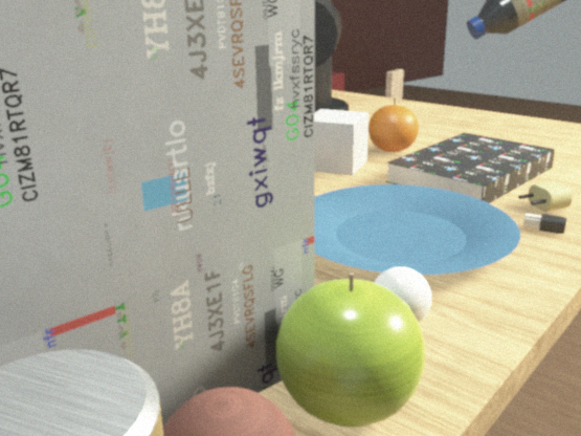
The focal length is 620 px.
(1) Where along the depth axis is the plate @ <411, 229>, counting from the camera? Use cm.
Solution: The camera is 60.0 centimetres from the plate @ <411, 229>.
(2) How far back from the lens is the charger @ <549, 196>? Use cm.
Solution: Estimated at 63.6 centimetres.
(3) Is the bottle @ <522, 9> less than 200 centimetres out from the lens? Return a boolean.
Solution: True
(4) What's the camera's distance to the cube @ <340, 140>? Use cm.
Solution: Roughly 75.1 centimetres.
(5) The spot at <506, 433> vs the spot at <366, 227>, which is nearer the lens?
Solution: Closer: the spot at <366, 227>
(6) How far into the scene is the spot at <524, 3>, counting from the camera? Use cm.
Solution: Somewhere near 86.4 centimetres.
(7) Compute the depth of the spot at <321, 23> in camera coordinates. Use cm.
Solution: 88.4 centimetres or so.
